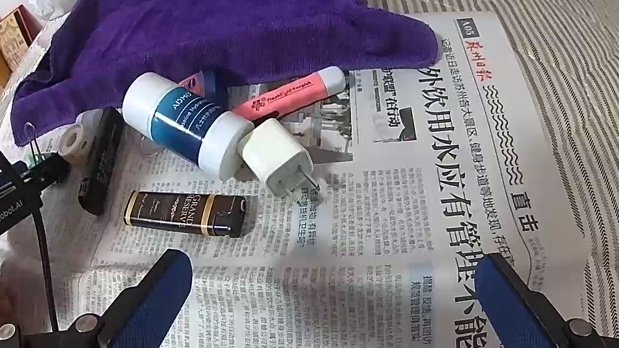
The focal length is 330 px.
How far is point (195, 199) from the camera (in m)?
0.169
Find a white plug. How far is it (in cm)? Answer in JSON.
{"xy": [279, 164], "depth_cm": 15.7}
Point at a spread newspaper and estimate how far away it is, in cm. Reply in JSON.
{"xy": [382, 331], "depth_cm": 13.2}
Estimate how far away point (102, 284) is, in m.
0.151
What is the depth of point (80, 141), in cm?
18.1
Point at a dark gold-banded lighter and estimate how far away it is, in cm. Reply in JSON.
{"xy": [187, 215], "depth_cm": 16.3}
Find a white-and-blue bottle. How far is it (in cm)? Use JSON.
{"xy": [187, 126], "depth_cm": 15.8}
